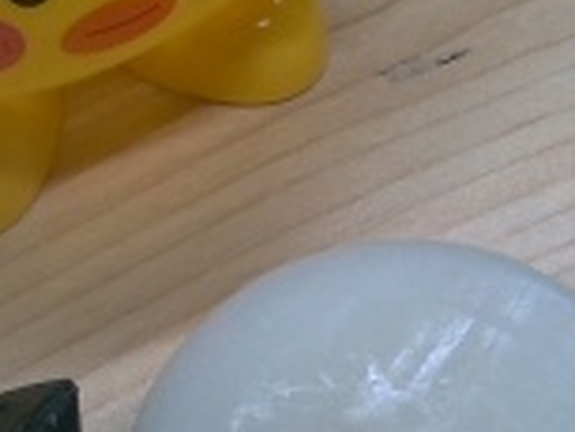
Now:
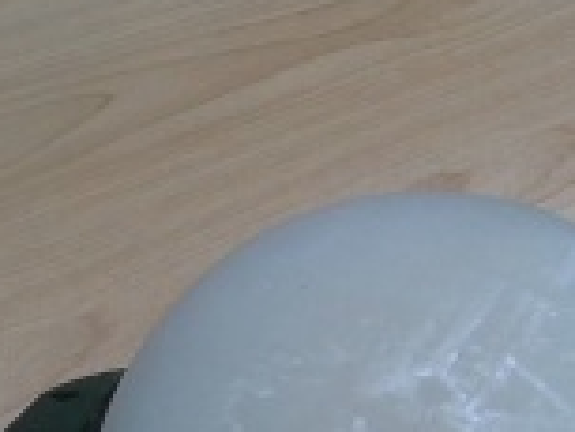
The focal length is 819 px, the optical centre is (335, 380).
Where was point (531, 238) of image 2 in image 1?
moved
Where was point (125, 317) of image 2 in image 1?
out of view
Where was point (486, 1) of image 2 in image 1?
out of view
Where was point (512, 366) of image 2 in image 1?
moved
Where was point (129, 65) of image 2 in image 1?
out of view
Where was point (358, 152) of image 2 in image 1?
out of view
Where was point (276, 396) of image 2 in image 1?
moved
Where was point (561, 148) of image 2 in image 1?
out of view
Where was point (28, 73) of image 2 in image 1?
out of view
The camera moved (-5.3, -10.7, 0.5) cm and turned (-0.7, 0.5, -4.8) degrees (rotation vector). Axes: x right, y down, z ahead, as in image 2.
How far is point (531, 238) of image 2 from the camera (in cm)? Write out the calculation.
Match in image 1: it moved, so can't triangulate
Depth ≈ 7.0 cm
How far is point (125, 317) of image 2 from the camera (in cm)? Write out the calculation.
Match in image 1: out of view, so can't triangulate
Depth ≈ 17.9 cm
